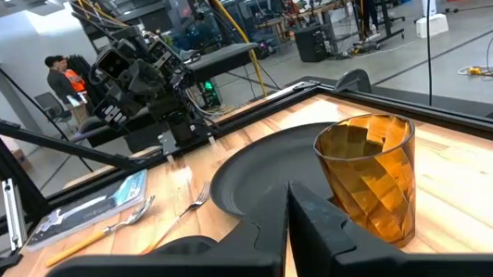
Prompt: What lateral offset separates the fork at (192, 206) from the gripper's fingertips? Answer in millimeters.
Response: left by 124

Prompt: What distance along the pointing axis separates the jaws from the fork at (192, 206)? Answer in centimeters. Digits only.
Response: 32

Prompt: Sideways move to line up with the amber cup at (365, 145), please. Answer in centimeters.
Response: right by 10

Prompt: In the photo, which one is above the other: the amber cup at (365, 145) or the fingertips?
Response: the amber cup at (365, 145)

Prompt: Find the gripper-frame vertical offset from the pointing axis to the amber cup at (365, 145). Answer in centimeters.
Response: down by 6

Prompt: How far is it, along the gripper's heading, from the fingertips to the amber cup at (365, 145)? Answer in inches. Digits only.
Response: 8

